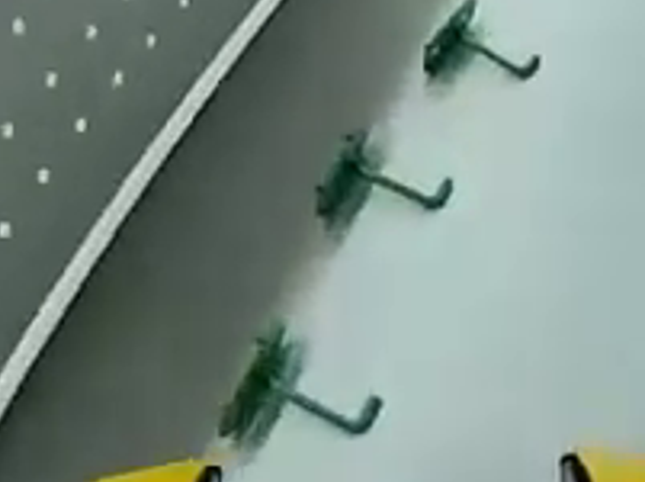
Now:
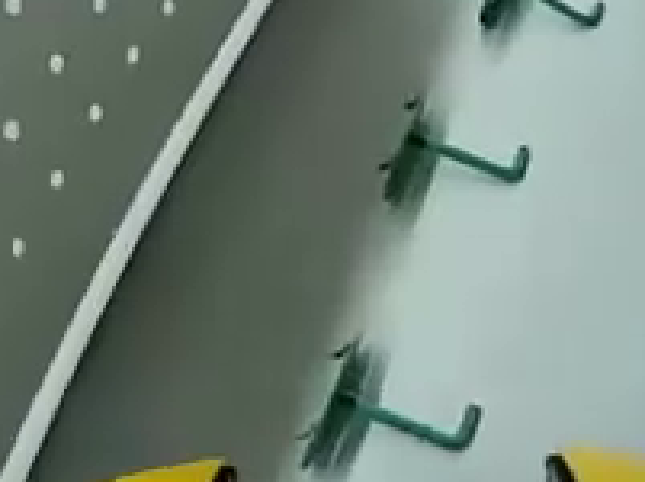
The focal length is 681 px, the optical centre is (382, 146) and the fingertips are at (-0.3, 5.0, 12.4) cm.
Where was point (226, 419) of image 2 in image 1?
[153, 423]
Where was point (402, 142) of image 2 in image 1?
[337, 167]
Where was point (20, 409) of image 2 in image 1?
out of view
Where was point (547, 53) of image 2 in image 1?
[487, 100]
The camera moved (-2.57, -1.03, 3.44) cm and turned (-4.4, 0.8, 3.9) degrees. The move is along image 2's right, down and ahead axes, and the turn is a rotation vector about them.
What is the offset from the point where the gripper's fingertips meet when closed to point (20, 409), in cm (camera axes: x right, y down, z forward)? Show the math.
Same point in image 1: out of view, so can't triangulate
Depth ~ 19.1 cm
Right of the camera ~ -12.0 cm
Down from the camera ~ 8.7 cm
Offset = (right, down, depth) - fingertips = (-12.0, 8.7, 19.1) - (-0.3, 5.0, 12.4) = (-11.7, 3.7, 6.7) cm
Between the fingers? no
